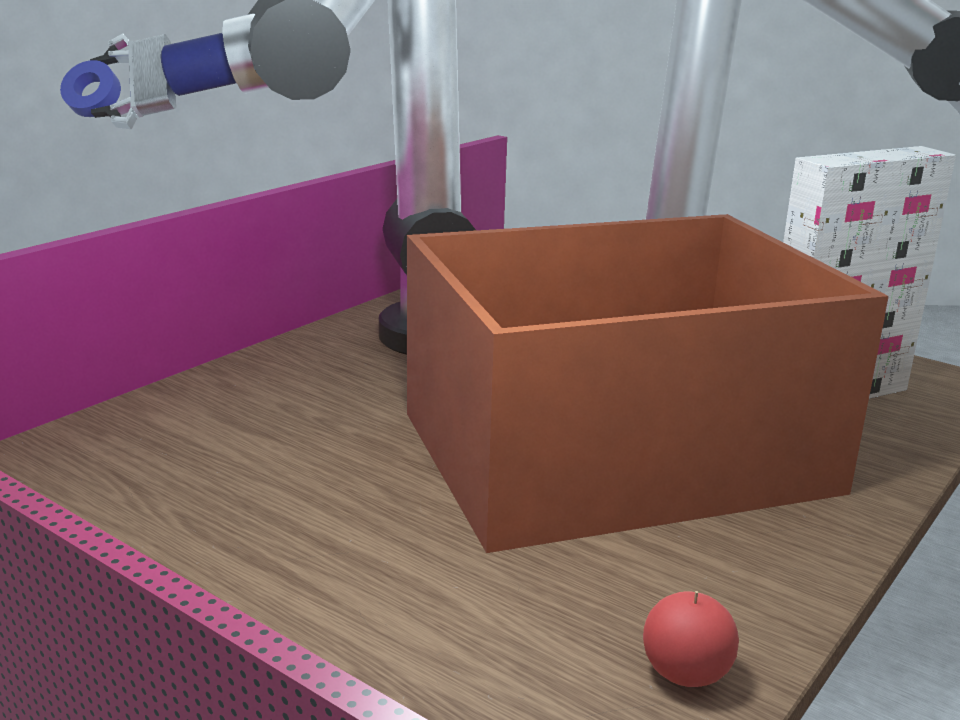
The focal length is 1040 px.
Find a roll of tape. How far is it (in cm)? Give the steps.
Position in the image: (84, 78)
Edge pixels: (65, 102), (112, 72)
Apparent span = sqrt((112 - 65)^2 + (102 - 72)^2) = 56 px
True span ≈ 6.4 cm
Depth = focal length * true span / apparent span = 1040 * 6.4 / 56 = 118.9 cm
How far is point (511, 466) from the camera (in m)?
0.94
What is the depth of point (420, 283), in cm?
110.1
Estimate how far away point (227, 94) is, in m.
3.52
